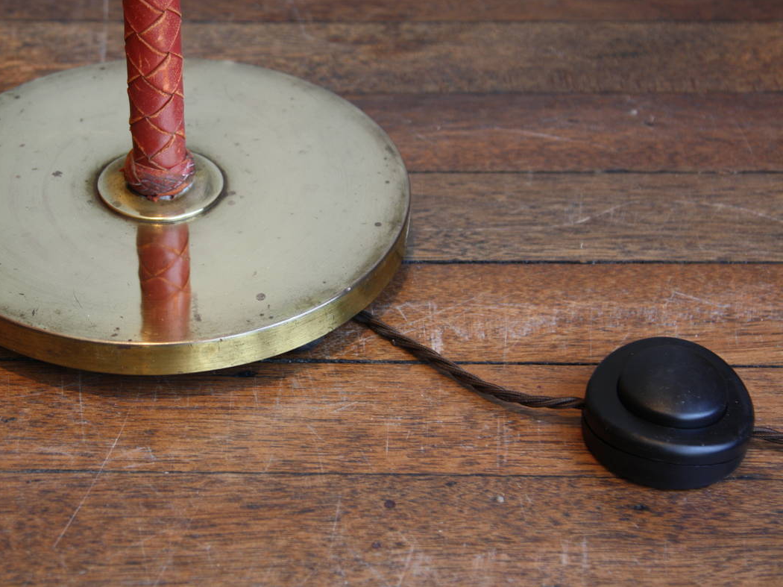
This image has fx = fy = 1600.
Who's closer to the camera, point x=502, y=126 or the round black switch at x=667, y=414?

the round black switch at x=667, y=414

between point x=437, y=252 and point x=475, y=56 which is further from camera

point x=475, y=56

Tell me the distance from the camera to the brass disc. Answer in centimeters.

about 68.8 centimeters

